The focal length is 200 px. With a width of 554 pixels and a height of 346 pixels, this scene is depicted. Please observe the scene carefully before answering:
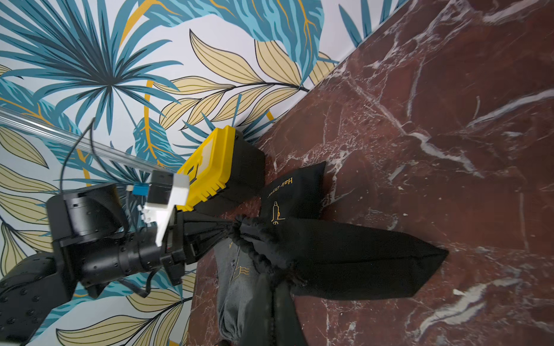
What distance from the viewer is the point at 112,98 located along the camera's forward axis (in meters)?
0.611

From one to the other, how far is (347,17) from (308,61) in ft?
0.427

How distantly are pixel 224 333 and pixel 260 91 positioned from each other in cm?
59.7

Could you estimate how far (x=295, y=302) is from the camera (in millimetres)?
406

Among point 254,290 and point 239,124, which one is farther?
point 239,124

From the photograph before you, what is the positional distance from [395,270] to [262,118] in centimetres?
59.0

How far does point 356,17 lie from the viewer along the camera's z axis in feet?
1.632

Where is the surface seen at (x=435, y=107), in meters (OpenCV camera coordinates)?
(0.258, -0.099, 0.333)

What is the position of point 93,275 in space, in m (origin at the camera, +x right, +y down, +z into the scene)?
(-0.241, 0.125, 0.256)

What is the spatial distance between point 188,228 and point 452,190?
0.375 m

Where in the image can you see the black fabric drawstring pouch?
[345, 262]

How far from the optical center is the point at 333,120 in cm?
49.4

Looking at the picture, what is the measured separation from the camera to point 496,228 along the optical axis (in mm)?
244

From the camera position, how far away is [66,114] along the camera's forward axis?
0.641m

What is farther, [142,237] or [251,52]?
[251,52]

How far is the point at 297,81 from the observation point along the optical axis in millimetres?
616

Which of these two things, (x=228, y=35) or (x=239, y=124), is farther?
(x=239, y=124)

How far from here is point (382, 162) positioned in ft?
1.206
